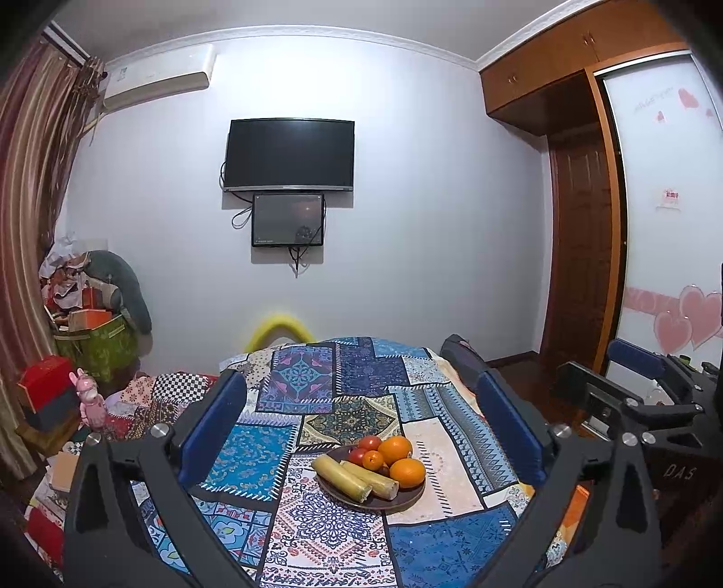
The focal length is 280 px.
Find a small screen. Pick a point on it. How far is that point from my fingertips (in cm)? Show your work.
Where the fingertips would meet: at (362, 364), depth ≈ 13.1 cm
Small screen: at (288, 220), depth ≈ 141.9 cm
Ahead = object depth - fingertip depth = 141.9 - 13.1 = 128.8 cm
Right of the fingertips ≈ -39.5 cm
Down from the fingertips ≈ -41.8 cm
Straight-line distance = √(ahead² + right² + down²) = √(128.8² + (-39.5)² + (-41.8)²) = 141.1 cm
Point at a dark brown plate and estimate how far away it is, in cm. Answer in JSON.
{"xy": [402, 501], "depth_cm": 35.3}
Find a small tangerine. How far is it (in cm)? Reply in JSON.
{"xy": [373, 460], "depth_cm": 41.1}
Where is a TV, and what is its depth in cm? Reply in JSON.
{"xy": [288, 156], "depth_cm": 136.3}
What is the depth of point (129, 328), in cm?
120.6
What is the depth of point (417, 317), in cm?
180.7
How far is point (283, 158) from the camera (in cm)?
135.6
